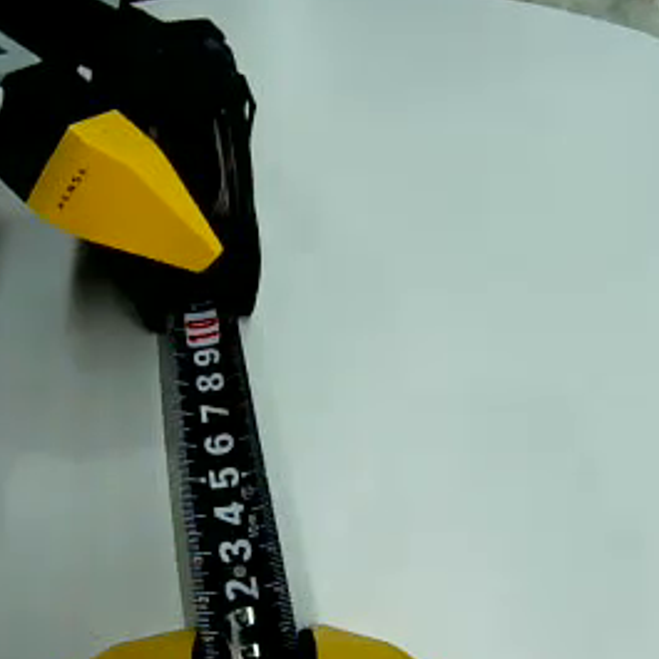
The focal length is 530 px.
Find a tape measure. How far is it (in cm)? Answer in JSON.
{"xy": [244, 625], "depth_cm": 10.6}
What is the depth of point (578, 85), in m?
0.288
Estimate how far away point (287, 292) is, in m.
0.185
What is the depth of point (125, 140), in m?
0.123
